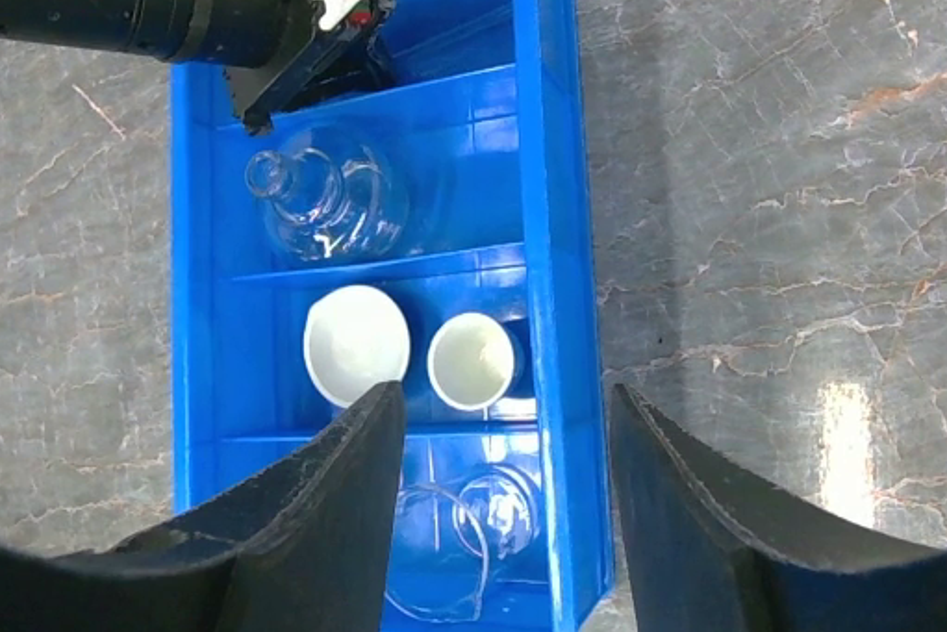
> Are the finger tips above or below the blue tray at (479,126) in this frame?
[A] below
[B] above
A
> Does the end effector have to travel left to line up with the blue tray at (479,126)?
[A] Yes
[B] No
A
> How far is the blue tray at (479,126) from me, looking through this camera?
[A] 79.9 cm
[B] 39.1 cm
B
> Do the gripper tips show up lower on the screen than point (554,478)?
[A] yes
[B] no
B
